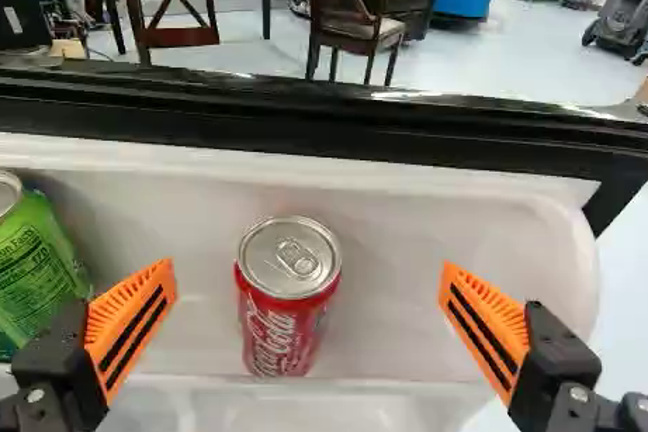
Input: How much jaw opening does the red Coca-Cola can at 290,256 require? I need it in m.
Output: 0.045 metres
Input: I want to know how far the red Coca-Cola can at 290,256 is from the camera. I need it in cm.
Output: 17.3 centimetres
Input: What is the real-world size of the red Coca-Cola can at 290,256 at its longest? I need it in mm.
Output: 95 millimetres
